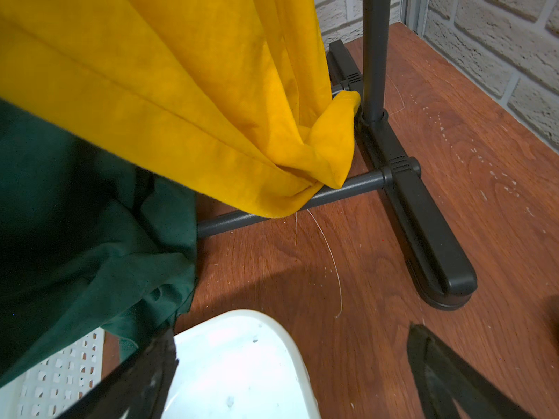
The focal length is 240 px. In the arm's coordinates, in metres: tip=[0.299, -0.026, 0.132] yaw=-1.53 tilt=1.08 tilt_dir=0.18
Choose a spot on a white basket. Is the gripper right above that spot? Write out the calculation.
White basket: pixel (45, 390)
Where the gripper would land: (333, 359)
Gap right in the picture ≈ -0.213 m
Gap up in the picture ≈ -0.022 m
Picture right, in the arm's axes = (cos(yaw), sin(yaw)) = (cos(-1.53), sin(-1.53)) = (0.041, -0.999)
Picture up, in the arm's axes = (-sin(yaw), cos(yaw)) = (0.999, 0.041)
Move = gap right · picture right + gap up · picture up = -0.213 · (0.041, -0.999) + (-0.022) · (0.999, 0.041) = (-0.031, 0.212) m
Goal = tip + move = (0.299, -0.026) + (-0.031, 0.212) = (0.268, 0.186) m
Length of the move = √((-0.031)² + 0.212²) = 0.214 m
Lined up (within 0.02 m)? 0.214 ≥ 0.02, so no
